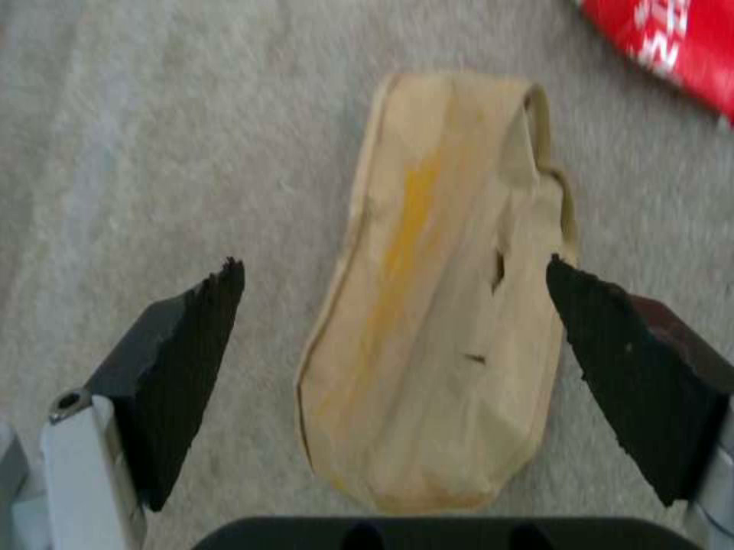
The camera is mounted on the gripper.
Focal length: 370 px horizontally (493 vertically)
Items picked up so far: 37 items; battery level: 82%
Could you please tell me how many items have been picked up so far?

37 items

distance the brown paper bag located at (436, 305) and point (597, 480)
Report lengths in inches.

4.3in

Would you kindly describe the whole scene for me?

The photo looks down at a rough, greyish surface with a flattened, tan, paper-like item lying on it. Two dark gripper fingers reach in from the left and right edges. Part of a shiny red item with white markings shows in the top right corner.

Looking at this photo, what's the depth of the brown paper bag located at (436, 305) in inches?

5.7in

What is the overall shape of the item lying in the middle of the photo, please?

A rough rectangle with rounded corners

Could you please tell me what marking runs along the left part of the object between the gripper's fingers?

It has a yellow-orange streak or stain running lengthwise.

